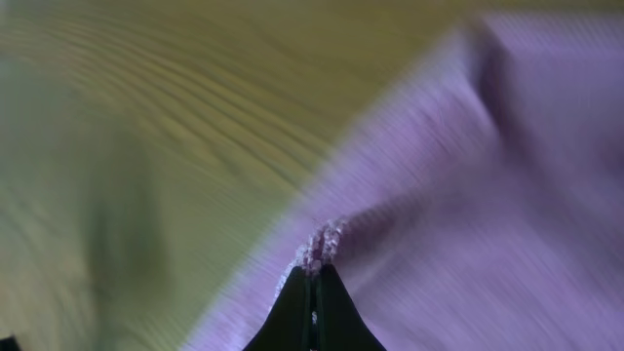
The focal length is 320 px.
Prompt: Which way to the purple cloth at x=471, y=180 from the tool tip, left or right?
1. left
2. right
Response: 2. right

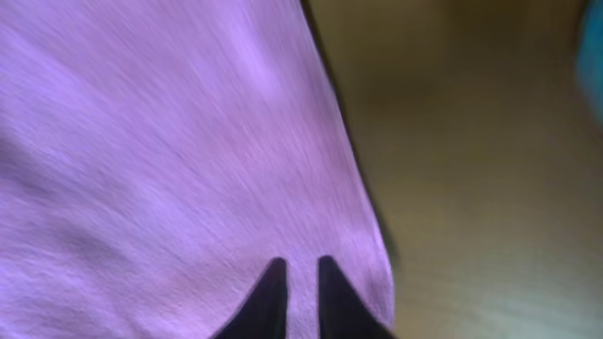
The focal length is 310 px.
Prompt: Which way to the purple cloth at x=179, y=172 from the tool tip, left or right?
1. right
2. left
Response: 2. left

